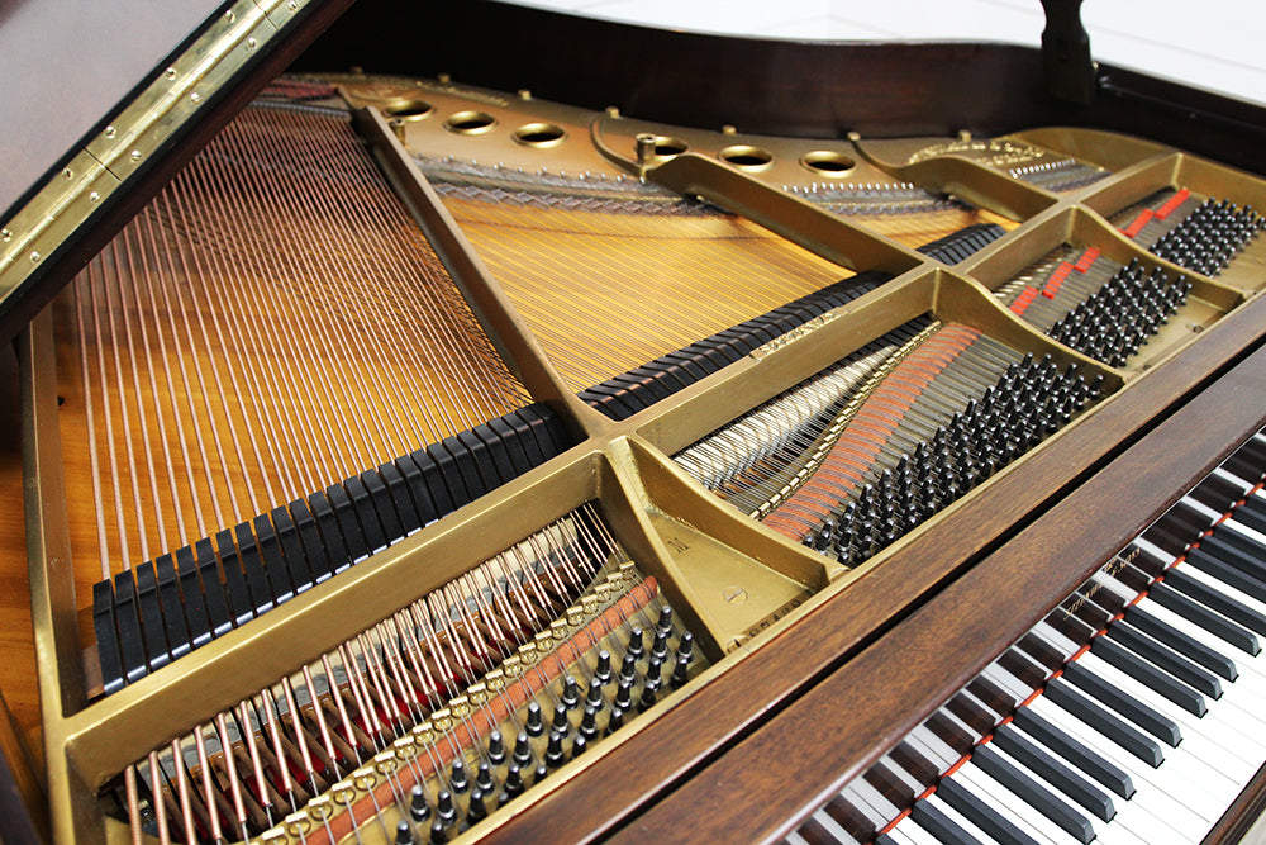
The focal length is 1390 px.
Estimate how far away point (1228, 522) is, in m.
1.003
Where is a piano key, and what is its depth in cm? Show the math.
Pixel: (1143, 777)
Endpoints: (1034, 701), (1209, 825)
Span in the image = √((1209 - 1034)² + (825 - 701)²) = 214 px
Physical span ≈ 12.8 cm
Depth = focal length · physical span / span in the image = 1390 · 12.8 / 214 = 83.1 cm
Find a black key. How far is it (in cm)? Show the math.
Pixel: (1055, 773)
Endpoints: (998, 731), (1114, 815)
Span in the image = √((1114 - 998)² + (815 - 731)²) = 143 px
Physical span ≈ 8.5 cm
Depth = focal length · physical span / span in the image = 1390 · 8.5 / 143 = 82.6 cm
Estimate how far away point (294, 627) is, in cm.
75.7
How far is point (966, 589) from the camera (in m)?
0.817
